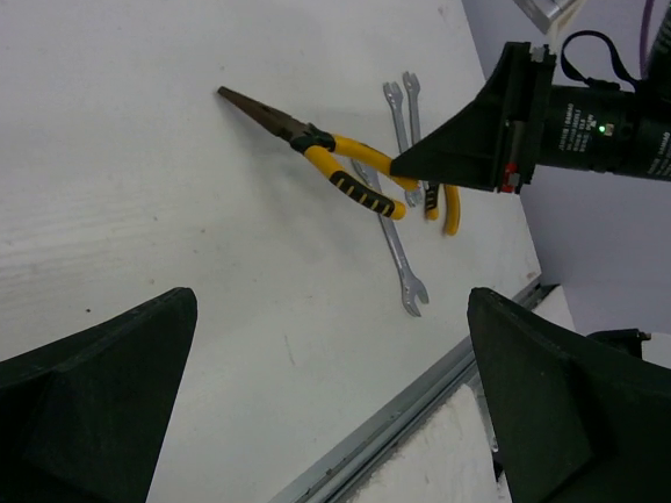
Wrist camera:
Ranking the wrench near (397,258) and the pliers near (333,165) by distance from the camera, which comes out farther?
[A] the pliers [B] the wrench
B
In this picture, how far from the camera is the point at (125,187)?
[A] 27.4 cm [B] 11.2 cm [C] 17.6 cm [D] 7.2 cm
A
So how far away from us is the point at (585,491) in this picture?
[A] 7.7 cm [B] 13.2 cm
A
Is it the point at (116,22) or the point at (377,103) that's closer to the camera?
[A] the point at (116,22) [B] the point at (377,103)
A
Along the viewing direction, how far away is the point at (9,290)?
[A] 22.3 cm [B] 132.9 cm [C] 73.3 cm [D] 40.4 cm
A
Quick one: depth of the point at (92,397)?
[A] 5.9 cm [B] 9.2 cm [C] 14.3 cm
B
